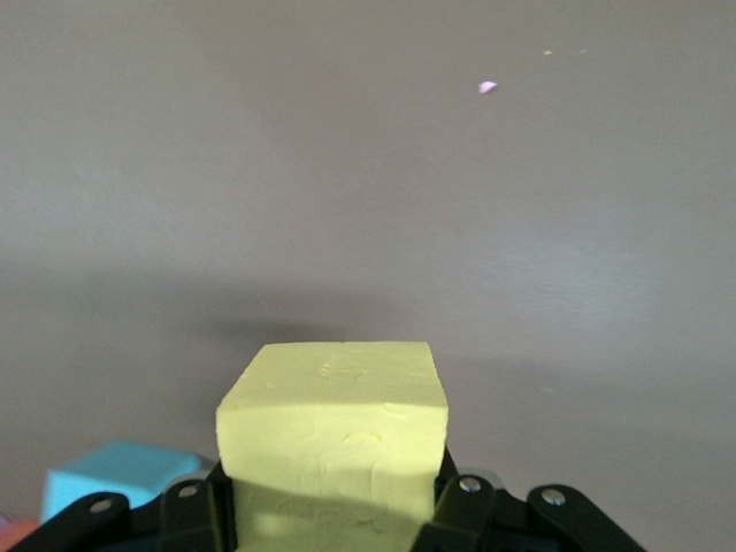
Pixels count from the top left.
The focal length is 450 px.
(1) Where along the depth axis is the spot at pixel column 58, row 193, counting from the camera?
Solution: 311 mm
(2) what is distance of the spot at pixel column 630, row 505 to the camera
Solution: 282 mm
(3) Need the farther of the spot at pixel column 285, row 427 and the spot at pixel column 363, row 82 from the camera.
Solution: The spot at pixel column 363, row 82
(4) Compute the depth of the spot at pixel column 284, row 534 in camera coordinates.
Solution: 122 mm
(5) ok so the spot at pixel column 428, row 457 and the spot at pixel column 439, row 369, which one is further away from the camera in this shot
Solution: The spot at pixel column 439, row 369
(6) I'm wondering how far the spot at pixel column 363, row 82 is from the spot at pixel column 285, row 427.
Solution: 251 mm
